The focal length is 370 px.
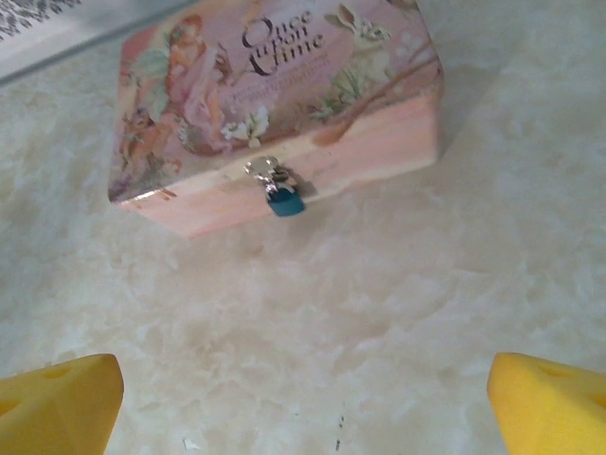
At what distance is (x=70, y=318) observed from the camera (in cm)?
36.1

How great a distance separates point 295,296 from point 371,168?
0.112 meters

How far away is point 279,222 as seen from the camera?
0.315 meters

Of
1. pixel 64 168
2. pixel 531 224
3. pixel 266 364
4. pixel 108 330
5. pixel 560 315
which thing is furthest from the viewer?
pixel 64 168

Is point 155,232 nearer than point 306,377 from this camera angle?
No

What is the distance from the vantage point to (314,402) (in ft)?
0.836

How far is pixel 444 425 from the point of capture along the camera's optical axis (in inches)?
8.81

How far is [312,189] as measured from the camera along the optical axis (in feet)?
0.956

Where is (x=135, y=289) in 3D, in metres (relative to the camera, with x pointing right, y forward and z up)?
(-0.155, 0.344, -0.054)

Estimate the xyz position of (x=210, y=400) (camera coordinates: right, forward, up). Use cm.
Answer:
(-7.0, 28.2, -12.8)

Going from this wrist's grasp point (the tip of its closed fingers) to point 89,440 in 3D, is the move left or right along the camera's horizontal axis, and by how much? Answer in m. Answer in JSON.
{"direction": "left", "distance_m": 0.048}

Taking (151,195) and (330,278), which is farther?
(330,278)

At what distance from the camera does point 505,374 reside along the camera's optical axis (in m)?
0.088

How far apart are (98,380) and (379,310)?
204 millimetres

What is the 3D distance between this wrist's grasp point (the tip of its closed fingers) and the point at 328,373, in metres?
0.178

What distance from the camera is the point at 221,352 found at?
0.292m

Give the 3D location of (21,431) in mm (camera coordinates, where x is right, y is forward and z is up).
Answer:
(-48, 62, -34)

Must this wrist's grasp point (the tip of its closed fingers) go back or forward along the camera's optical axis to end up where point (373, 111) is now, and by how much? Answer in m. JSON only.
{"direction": "forward", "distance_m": 0.124}

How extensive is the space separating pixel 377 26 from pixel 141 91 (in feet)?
0.629

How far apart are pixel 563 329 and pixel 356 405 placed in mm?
135

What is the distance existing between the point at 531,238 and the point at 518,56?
152 millimetres

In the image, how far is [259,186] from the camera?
27.0 cm

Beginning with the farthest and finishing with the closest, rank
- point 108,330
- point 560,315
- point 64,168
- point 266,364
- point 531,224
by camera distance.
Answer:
point 64,168 → point 108,330 → point 266,364 → point 531,224 → point 560,315

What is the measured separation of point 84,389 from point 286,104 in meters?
0.204

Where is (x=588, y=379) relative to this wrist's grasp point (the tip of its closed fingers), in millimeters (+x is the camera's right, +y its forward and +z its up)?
(58, -18, 5)

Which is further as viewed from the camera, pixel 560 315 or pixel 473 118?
pixel 473 118

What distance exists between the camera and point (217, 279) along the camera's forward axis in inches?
12.49
